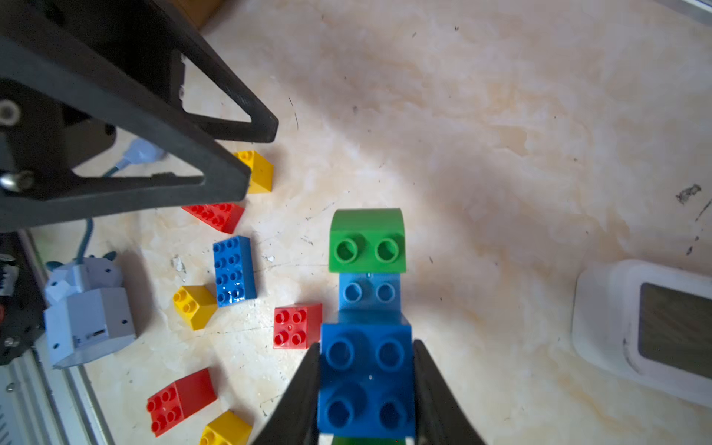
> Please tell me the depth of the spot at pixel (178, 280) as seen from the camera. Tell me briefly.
It's about 0.292 metres away.
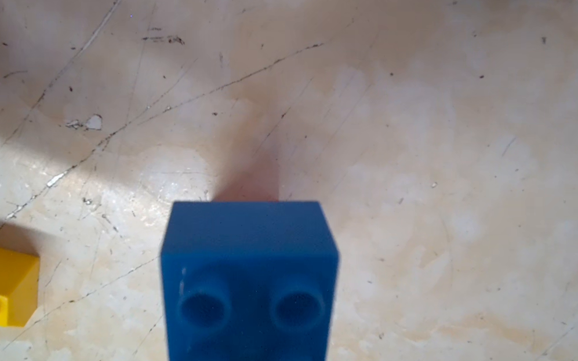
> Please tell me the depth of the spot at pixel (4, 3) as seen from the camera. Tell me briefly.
It's about 0.136 metres away.
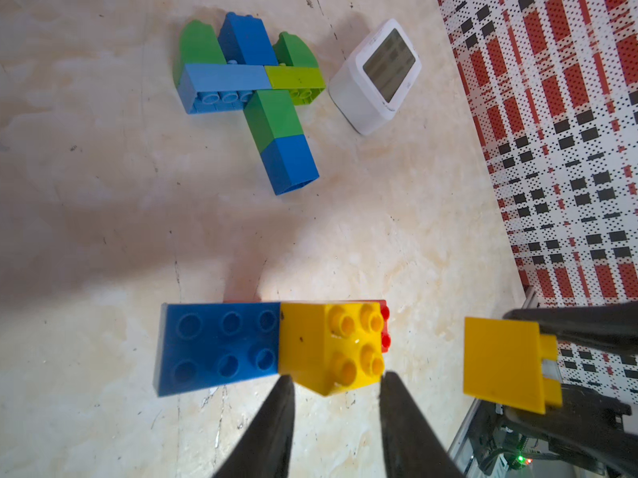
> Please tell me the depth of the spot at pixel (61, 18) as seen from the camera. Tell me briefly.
It's about 0.184 metres away.
